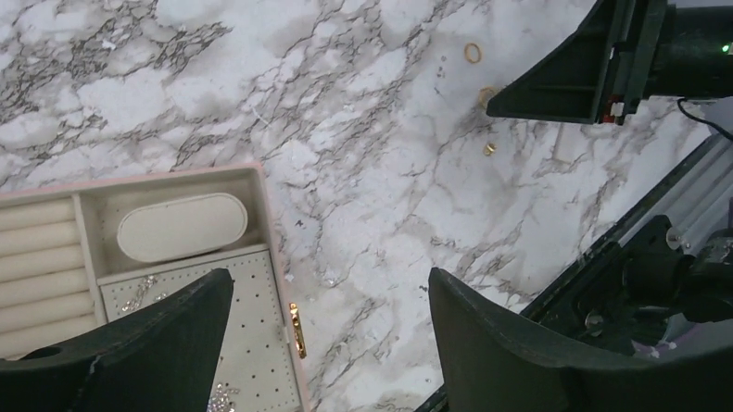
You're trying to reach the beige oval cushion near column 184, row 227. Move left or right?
left
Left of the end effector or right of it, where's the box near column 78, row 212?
left
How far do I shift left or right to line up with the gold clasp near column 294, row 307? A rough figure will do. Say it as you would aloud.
one inch left
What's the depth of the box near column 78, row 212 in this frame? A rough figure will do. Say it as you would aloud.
nine inches
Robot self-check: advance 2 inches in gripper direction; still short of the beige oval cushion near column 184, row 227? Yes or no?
yes
